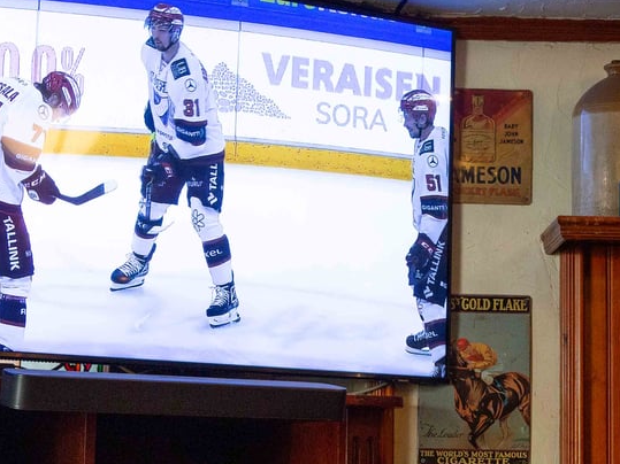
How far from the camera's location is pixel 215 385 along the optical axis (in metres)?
2.83

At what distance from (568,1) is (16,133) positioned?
133cm

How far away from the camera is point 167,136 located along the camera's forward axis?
314cm

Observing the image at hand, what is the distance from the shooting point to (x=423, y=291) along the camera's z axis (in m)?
3.31

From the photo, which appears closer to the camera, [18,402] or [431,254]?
[18,402]

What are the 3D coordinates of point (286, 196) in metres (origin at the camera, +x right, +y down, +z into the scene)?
(-0.05, -0.08, 3.22)

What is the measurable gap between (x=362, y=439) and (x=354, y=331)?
245 millimetres

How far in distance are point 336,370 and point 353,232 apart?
0.32 meters

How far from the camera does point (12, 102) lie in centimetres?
301

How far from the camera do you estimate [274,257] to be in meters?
3.20

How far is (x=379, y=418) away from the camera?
127 inches

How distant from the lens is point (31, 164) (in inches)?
119

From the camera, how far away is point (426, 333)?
3289mm

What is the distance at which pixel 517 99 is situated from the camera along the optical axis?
3459 mm

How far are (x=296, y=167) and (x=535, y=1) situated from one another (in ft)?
2.34

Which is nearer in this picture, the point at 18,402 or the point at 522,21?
the point at 18,402

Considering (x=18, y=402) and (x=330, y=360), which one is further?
(x=330, y=360)

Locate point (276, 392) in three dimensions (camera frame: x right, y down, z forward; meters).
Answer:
(-0.07, 0.32, 2.87)

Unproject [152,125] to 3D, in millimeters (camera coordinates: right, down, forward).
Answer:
(-345, -234, 3132)

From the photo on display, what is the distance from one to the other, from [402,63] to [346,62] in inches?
5.8

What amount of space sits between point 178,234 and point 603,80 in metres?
1.09
